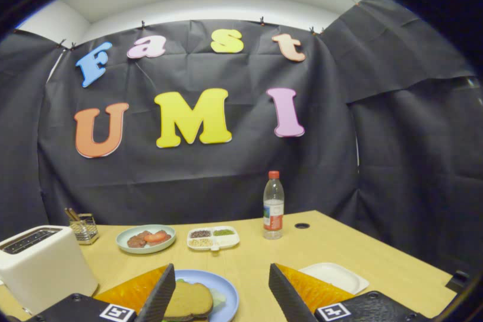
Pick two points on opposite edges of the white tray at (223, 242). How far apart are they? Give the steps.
Real size ≈ 16.3 cm
Opposite edges: (186, 241), (239, 236)
Size in pixels = sqrt((239 - 186)^2 + (241 - 236)^2) = 53 px
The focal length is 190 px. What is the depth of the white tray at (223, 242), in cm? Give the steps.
Distance = focal length * real size / size in pixels = 190 * 16.3 / 53 = 58.4 cm
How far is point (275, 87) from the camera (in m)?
0.870
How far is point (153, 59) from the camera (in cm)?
77.4
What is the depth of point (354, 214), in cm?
94.2
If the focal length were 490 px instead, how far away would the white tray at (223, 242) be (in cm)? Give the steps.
Distance = focal length * real size / size in pixels = 490 * 16.3 / 53 = 150.7 cm
